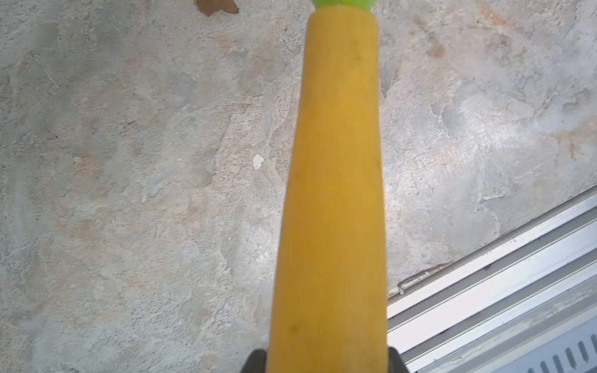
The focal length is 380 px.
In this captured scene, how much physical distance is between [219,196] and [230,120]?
0.047m

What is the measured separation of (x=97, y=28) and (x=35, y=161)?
87 millimetres

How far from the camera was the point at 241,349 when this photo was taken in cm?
28.6

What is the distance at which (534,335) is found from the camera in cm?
28.8

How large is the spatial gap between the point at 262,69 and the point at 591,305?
297mm

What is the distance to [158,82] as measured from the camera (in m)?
0.236

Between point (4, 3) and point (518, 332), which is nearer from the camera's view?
point (4, 3)

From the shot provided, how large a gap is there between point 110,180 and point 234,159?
0.079 m

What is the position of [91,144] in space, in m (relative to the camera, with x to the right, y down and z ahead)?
(-0.128, -0.026, 0.246)

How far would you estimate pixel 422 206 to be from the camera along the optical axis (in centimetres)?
26.1

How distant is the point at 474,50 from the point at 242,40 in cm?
15.0

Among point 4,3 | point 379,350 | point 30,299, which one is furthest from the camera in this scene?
point 30,299

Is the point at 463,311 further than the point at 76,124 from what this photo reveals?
Yes

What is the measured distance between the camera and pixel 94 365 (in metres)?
0.287

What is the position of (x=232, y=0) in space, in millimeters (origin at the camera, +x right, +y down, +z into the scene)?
(-39, -105, 221)

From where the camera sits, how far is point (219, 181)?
9.98 inches

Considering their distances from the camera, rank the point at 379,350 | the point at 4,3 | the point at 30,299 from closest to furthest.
the point at 379,350 < the point at 4,3 < the point at 30,299

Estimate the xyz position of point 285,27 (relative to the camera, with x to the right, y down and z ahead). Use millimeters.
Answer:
(-7, -93, 227)

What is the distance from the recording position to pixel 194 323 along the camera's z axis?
28.0 cm

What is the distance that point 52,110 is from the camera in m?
0.240

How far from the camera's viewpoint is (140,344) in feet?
0.929

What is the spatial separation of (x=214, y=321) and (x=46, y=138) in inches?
6.11

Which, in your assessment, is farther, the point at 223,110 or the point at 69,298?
the point at 69,298
